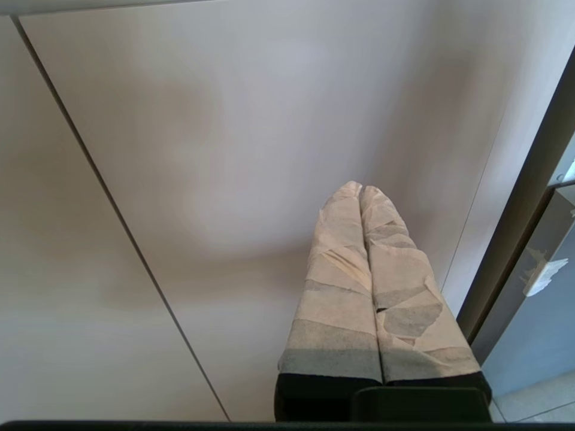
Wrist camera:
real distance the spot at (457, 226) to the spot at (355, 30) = 365 mm
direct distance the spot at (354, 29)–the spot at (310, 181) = 174 mm
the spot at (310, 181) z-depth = 465 mm
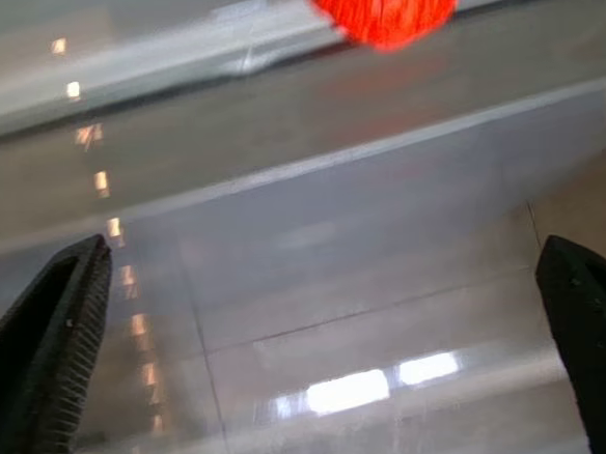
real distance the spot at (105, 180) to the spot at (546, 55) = 266 mm
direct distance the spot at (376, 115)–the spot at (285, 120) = 53 mm
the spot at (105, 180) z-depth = 389 mm
